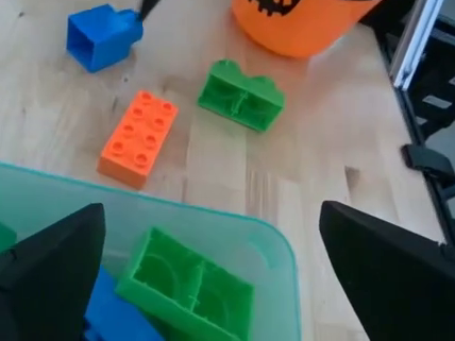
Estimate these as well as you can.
If the robot picked up the green brick at pixel (241, 97), it would carry it to the orange brick at pixel (130, 151) by moving it to the left in the frame.
If the robot picked up the green brick at pixel (241, 97), it would carry it to the blue brick at pixel (104, 29) by moving it to the left in the frame.
Vertical direction in the photo, the green brick at pixel (241, 97) to the orange brick at pixel (130, 151): down.
